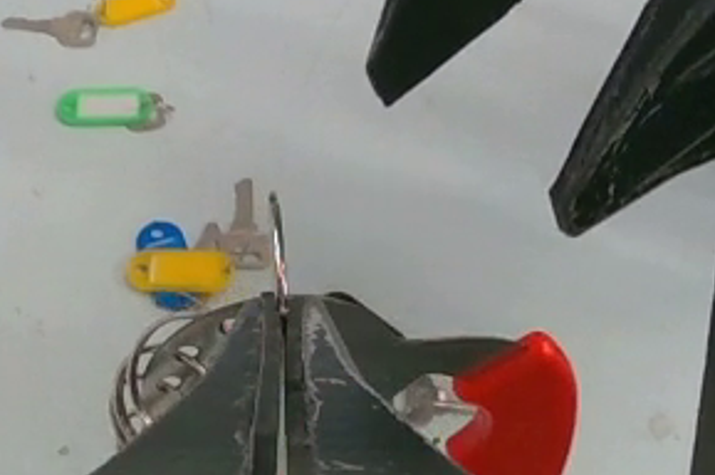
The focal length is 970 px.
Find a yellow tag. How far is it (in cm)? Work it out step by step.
Location: (171, 270)
Edge pixels: (127, 272), (228, 272)
Span in the image = 228 − 127 = 101 px
Actual span ≈ 4.6 cm
Distance = focal length × actual span ÷ span in the image = 970 × 4.6 ÷ 101 = 44.2 cm
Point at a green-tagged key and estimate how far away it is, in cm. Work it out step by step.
Location: (132, 110)
Edge pixels: (55, 108), (171, 108)
Span in the image = 171 − 55 = 116 px
Actual span ≈ 5.9 cm
Distance = focal length × actual span ÷ span in the image = 970 × 5.9 ÷ 116 = 49.3 cm
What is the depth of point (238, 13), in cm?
55.5
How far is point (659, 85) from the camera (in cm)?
19.1
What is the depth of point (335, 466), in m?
0.085
